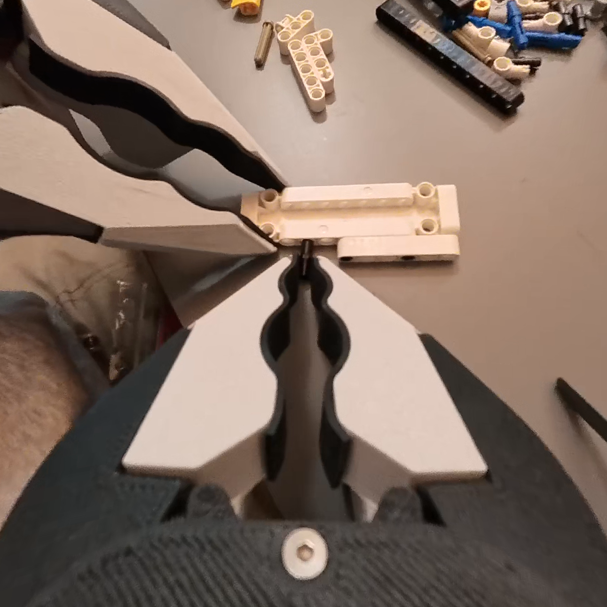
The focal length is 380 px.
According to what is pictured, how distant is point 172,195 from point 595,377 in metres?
0.159

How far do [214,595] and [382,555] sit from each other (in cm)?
2.2

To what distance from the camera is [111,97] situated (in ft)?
0.417

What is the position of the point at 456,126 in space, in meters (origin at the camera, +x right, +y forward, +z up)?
(0.070, 0.167, 0.080)

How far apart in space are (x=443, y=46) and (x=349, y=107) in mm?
51

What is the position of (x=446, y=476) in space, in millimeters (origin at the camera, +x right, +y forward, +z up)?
(24, 64, -29)

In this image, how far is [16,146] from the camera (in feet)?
0.338

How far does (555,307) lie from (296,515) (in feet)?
0.394

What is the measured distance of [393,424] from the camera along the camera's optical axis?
0.072 meters

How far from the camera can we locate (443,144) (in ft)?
0.542

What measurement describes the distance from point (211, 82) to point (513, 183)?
0.153 meters

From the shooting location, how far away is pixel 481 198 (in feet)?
0.512

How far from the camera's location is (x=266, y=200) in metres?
0.163

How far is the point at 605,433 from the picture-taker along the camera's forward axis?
0.388 feet

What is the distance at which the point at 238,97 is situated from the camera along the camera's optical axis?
18.5cm

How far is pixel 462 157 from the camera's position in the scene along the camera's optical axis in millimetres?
162

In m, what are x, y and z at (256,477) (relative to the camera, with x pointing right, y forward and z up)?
(-0.009, 0.074, -0.033)

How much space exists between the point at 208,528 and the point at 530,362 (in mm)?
127
